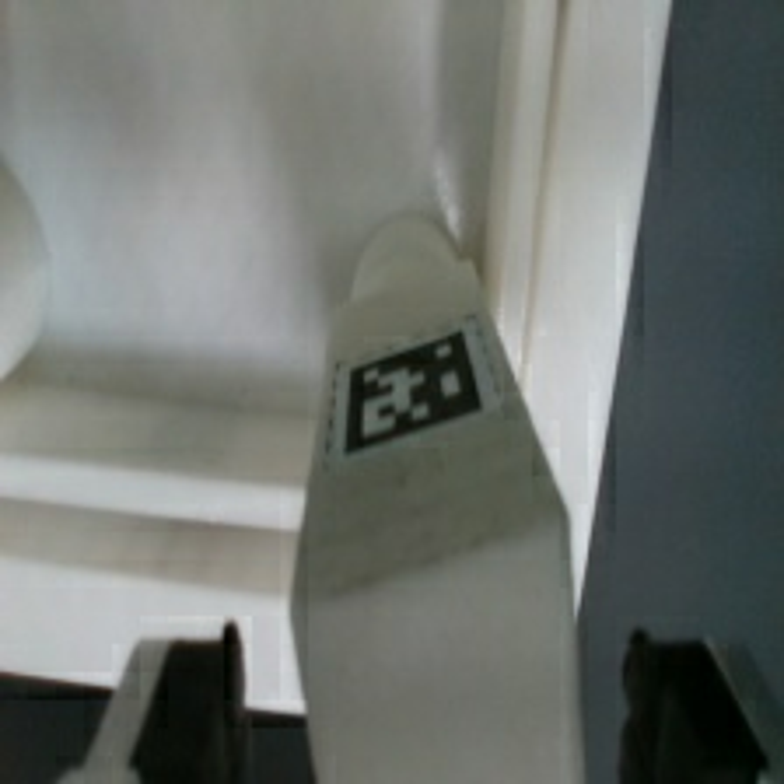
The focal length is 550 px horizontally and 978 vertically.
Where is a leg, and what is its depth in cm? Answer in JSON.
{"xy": [428, 456], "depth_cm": 8.1}
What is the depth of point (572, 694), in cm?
7.1
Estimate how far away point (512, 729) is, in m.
0.071
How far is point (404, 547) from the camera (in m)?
0.069
